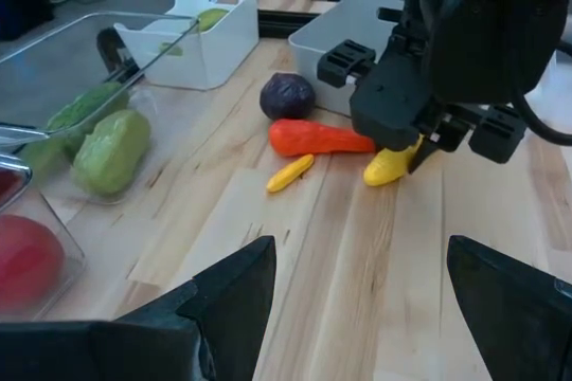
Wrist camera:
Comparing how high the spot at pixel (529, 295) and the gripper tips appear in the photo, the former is lower.
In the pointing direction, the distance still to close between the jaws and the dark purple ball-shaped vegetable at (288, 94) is 31.0 cm.
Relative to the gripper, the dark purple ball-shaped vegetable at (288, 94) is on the left.
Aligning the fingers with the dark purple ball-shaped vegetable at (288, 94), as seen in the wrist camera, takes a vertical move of 2.9 cm up.
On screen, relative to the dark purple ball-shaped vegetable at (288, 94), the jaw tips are lower.
